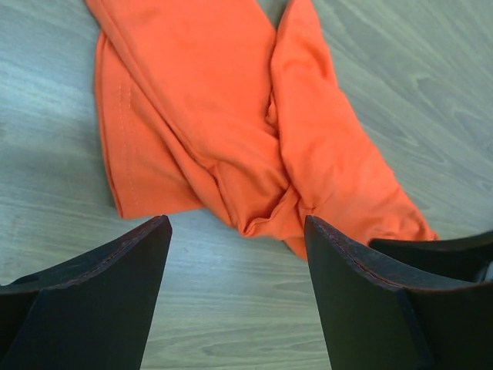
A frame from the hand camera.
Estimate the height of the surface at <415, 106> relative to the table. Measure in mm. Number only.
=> 0
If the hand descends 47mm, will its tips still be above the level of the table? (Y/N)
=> Y.
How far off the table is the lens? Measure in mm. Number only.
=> 235
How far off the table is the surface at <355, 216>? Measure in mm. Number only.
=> 26
